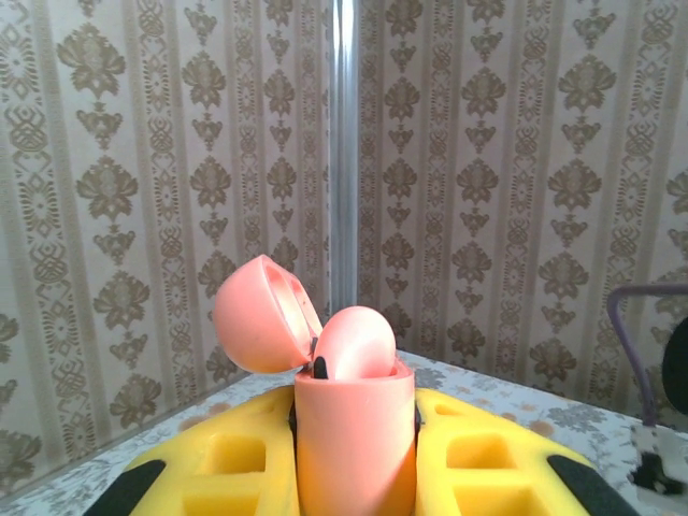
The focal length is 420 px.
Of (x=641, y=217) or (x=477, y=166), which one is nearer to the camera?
(x=641, y=217)

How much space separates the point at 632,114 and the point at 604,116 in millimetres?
31

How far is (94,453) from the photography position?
0.493 meters

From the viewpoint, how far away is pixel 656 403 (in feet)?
1.902

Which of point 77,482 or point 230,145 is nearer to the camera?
point 77,482

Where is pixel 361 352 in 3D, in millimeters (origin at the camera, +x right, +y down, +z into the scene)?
(2, 17, 75)

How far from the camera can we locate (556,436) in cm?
50.1

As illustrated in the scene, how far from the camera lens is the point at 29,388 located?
44.0 cm

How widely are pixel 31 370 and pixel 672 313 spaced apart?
775mm

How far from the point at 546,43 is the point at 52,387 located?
0.760 metres

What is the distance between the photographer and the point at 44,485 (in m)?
0.425

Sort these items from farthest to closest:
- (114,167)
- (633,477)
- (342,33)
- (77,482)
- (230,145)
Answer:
(342,33) > (230,145) > (114,167) > (77,482) > (633,477)

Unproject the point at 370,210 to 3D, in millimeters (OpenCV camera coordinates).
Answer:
(43, -93, 801)

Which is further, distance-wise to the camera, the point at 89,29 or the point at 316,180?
the point at 316,180

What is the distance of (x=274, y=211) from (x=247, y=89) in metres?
0.191

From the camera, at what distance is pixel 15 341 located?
0.425 meters

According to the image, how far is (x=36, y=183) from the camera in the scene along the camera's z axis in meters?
0.421

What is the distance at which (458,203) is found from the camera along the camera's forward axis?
697 millimetres

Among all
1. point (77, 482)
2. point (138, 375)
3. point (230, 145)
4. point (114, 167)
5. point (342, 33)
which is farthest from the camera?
point (342, 33)

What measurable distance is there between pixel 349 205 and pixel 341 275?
5.58 inches

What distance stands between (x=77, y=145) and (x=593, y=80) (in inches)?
25.28

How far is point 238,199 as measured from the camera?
2.078ft

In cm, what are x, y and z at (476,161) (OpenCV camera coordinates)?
(20.6, -15.5, 66.7)
